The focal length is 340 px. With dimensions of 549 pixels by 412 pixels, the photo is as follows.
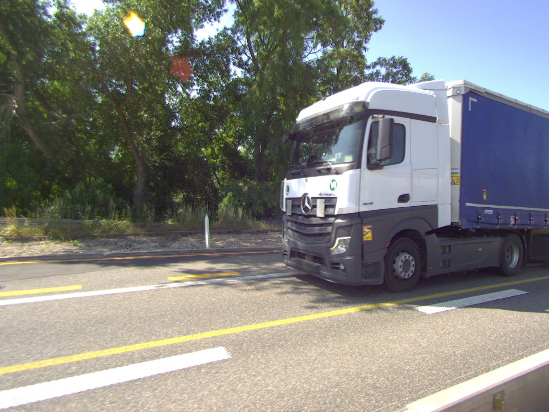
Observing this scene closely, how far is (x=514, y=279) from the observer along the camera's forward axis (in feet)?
23.1

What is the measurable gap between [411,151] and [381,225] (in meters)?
1.39

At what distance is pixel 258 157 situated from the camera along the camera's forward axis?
69.4 ft

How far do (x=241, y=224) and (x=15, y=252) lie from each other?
8533mm

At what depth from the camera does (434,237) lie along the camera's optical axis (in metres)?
6.49

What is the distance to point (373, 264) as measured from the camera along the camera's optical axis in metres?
6.06

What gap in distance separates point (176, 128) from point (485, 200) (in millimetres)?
24040

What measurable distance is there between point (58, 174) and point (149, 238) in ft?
25.0

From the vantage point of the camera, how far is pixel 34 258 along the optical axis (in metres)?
8.78

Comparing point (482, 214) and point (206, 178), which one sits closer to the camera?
point (482, 214)

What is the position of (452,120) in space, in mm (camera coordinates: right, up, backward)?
(3500, 1612, -6472)

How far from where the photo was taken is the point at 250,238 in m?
14.0

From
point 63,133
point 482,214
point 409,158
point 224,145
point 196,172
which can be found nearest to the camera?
point 409,158

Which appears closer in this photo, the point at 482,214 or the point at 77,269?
the point at 482,214

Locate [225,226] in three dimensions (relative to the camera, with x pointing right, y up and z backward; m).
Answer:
(-2.18, -0.90, -15.35)

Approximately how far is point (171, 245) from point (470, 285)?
30.4 feet

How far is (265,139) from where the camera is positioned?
68.4ft

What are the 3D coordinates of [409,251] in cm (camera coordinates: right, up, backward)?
(246, -80, -602)

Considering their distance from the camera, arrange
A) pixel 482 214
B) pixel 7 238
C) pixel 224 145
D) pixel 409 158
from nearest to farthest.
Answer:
pixel 409 158 → pixel 482 214 → pixel 7 238 → pixel 224 145

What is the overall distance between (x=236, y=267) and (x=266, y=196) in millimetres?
11050

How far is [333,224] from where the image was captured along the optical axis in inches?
276

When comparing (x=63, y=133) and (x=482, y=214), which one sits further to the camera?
(x=63, y=133)

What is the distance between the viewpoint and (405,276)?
5941 millimetres
